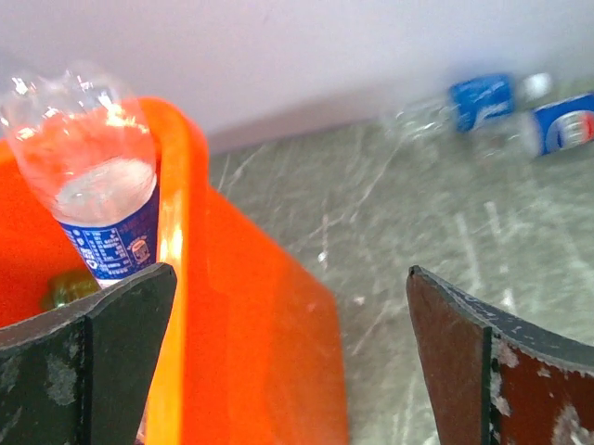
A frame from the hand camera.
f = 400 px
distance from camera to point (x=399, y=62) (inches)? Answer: 20 inches
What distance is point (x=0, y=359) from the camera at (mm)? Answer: 66 millimeters
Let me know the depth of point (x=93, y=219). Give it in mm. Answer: 206 millimeters
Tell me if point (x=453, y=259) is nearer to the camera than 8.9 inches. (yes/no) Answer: No
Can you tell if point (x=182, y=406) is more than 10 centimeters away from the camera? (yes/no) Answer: Yes
